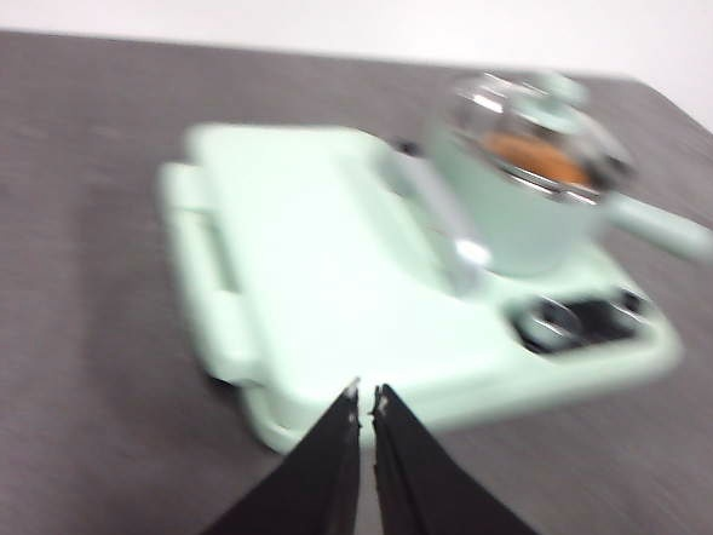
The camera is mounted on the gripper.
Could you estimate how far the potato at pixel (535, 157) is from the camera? Roughly 42.7 centimeters from the viewpoint.
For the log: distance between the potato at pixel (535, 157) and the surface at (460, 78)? About 46.0 centimeters.
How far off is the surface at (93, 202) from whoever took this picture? Roughly 46.8 centimeters.
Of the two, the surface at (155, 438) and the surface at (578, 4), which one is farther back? I think the surface at (578, 4).
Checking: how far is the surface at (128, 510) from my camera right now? About 30.9 centimeters.
